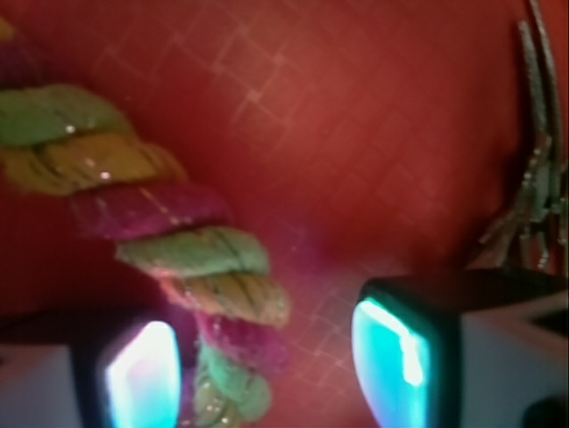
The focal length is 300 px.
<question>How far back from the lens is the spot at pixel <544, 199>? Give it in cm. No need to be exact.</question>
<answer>7 centimetres</answer>
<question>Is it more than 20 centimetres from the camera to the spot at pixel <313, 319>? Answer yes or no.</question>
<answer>no</answer>
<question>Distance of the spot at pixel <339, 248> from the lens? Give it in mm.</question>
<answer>66 millimetres</answer>
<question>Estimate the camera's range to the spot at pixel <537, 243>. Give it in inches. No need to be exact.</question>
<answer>3 inches</answer>
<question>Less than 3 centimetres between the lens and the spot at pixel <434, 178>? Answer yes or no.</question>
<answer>no</answer>
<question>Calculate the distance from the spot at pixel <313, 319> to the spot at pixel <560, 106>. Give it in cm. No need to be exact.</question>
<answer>9 centimetres</answer>
